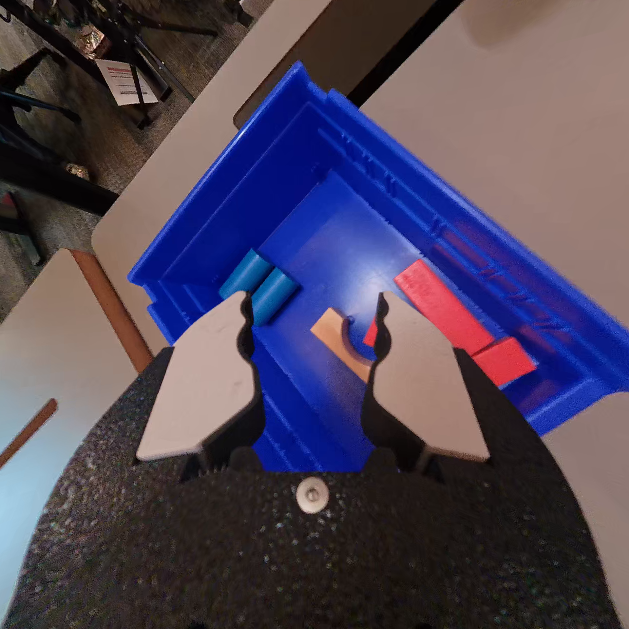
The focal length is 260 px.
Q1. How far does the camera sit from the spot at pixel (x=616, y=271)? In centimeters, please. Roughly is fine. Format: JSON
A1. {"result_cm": 20}

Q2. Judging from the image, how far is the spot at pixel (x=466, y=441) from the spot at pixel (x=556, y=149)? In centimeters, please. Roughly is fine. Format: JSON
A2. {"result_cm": 28}

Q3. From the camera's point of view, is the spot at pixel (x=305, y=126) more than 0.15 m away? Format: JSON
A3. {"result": true}

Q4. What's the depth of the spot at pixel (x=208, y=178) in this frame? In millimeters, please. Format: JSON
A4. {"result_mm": 203}

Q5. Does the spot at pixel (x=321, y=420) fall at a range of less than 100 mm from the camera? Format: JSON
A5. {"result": false}

